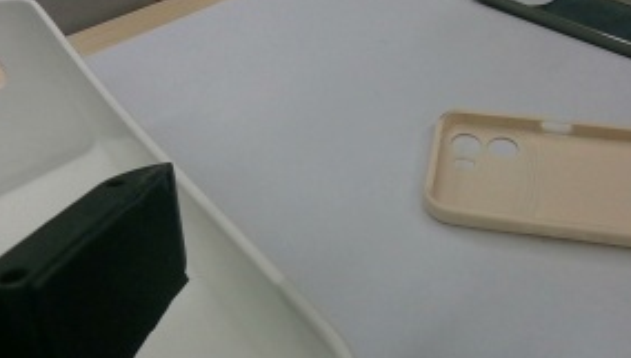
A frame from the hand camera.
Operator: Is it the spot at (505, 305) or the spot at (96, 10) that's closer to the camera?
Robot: The spot at (505, 305).
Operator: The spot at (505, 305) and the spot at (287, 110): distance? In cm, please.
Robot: 18.3 centimeters.
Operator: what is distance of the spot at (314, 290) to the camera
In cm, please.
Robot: 22.1 centimeters.
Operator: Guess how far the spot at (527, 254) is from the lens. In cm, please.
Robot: 21.8 centimeters.
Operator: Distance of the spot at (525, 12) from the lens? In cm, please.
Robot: 36.8 centimeters.
